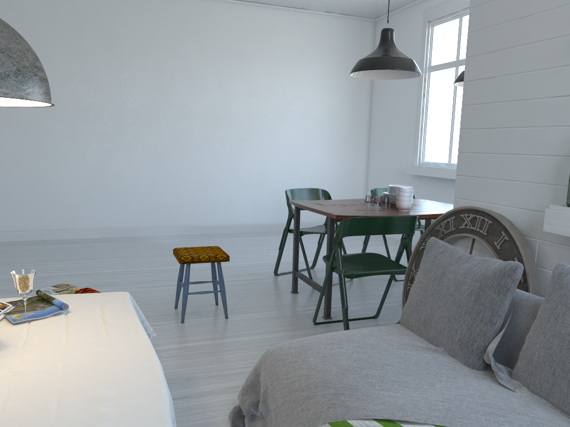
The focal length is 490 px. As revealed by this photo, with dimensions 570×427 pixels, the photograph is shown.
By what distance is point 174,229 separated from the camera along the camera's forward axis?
7.87m

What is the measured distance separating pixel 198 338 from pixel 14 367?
216cm

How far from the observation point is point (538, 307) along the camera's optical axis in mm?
2110

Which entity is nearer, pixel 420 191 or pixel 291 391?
pixel 291 391

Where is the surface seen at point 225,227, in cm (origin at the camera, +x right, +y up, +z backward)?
(-98, -8, -815)

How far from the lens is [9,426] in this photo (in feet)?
4.31

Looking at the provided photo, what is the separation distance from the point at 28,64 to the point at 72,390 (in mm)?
1023

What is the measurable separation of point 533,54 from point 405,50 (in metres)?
5.43

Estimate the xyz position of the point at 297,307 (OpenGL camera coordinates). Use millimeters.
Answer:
(115, -784, -4529)

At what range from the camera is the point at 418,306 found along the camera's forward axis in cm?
250

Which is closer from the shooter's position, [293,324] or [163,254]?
[293,324]

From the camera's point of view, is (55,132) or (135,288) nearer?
(135,288)

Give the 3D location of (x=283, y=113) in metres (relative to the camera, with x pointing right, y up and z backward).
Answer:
(-0.02, 1.82, -8.22)

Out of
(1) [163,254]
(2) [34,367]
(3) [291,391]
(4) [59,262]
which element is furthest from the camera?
(1) [163,254]

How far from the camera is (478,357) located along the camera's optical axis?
215 centimetres

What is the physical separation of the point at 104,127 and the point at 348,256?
4.84m

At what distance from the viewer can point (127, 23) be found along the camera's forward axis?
7180mm

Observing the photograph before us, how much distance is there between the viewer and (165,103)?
754 cm

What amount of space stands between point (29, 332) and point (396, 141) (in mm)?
6925

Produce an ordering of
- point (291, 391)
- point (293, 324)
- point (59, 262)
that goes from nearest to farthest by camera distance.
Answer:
point (291, 391) < point (293, 324) < point (59, 262)

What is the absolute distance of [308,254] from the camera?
22.1ft

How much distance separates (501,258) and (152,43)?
6290 millimetres

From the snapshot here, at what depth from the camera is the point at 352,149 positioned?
28.8 ft
